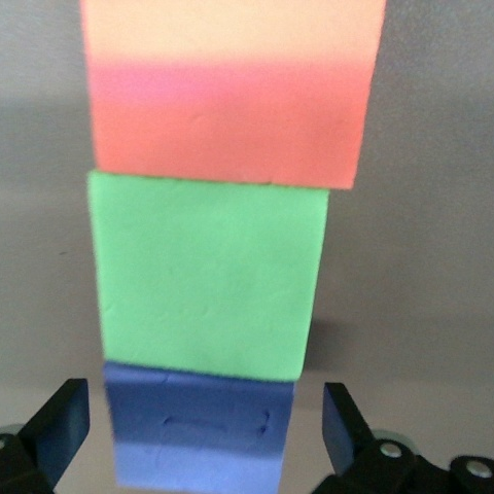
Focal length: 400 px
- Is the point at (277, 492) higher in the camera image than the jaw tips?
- No
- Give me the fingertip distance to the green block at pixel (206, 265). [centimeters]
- Approx. 8.4 centimeters
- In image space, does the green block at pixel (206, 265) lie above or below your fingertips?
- Above
